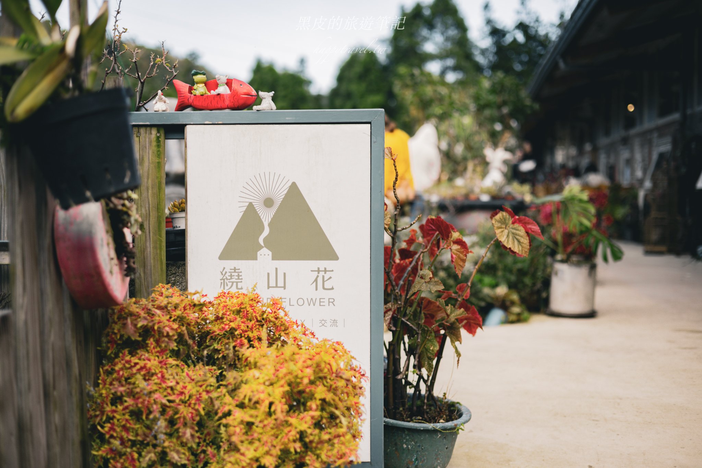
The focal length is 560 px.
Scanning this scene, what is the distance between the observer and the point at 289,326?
2125 mm

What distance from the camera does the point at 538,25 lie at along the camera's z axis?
30.5m

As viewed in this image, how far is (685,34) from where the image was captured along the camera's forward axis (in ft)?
34.9

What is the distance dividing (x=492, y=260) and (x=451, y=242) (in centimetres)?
400

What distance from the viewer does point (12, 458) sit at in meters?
1.61

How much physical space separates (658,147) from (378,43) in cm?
1113

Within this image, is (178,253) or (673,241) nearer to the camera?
(178,253)

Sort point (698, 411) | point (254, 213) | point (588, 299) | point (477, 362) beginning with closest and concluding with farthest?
point (254, 213), point (698, 411), point (477, 362), point (588, 299)

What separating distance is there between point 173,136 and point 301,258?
2.46ft

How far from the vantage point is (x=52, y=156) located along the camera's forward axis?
1.60 meters

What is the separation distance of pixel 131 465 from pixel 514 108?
15.5m

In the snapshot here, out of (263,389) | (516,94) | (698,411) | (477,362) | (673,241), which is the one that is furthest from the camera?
(516,94)

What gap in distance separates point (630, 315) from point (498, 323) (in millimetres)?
1468

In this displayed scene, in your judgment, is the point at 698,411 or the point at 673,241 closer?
the point at 698,411

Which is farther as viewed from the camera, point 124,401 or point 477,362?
point 477,362

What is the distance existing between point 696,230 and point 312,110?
10.8 meters

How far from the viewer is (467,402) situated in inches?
140

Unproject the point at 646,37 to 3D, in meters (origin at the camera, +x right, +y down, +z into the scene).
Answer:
(5.29, -3.52, 10.05)

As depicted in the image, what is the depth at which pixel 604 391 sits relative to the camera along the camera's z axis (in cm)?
367

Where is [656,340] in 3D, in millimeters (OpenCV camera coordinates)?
(2679, 930, 4910)

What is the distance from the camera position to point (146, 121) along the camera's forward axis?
2.30m

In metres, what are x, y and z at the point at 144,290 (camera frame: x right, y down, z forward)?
(-0.85, 0.23, 2.31)

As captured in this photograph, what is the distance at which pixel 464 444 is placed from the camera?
2924 mm
